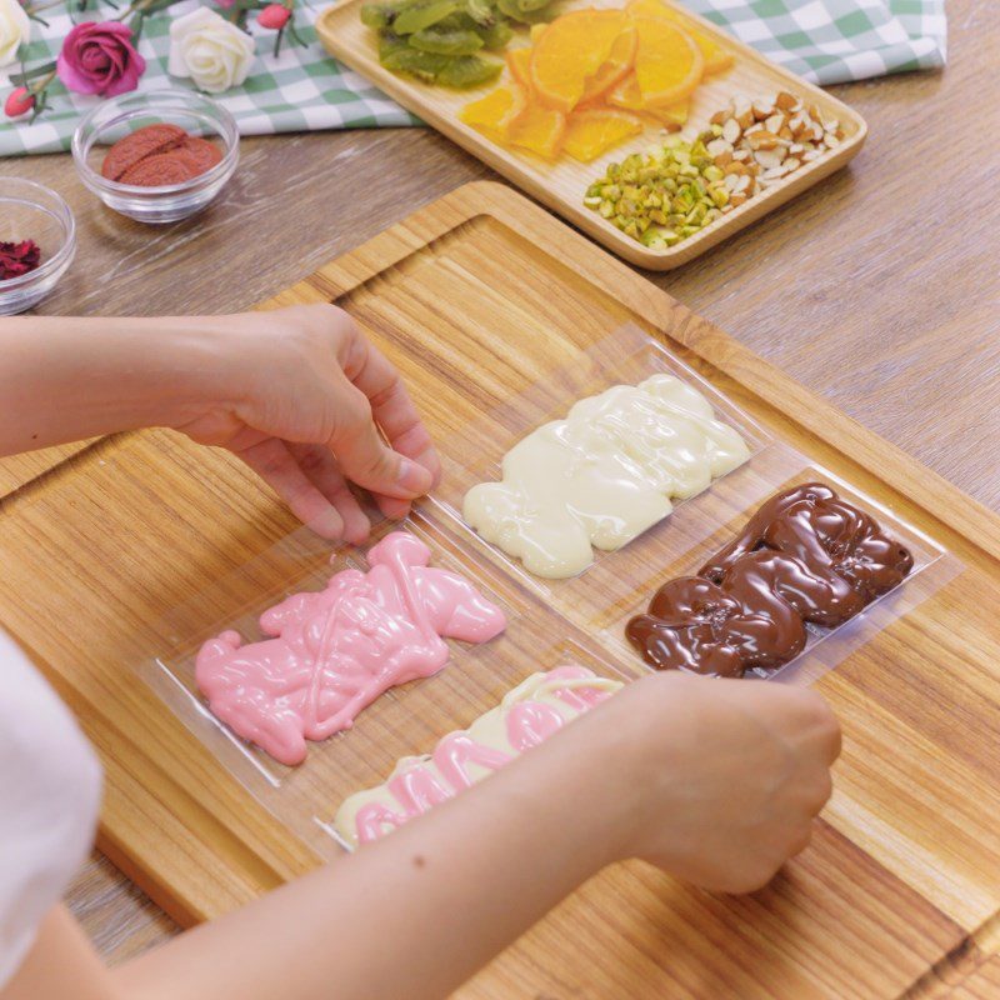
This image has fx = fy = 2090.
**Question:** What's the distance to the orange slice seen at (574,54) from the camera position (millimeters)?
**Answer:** 1060 mm

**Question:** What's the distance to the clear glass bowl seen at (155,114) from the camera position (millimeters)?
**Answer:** 1063 mm

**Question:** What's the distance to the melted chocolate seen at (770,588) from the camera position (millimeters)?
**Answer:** 850 mm

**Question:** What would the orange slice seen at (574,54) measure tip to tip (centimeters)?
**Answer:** 5.8 cm

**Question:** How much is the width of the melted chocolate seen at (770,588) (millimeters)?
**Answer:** 54 mm

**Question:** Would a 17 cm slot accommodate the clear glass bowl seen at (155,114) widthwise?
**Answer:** yes

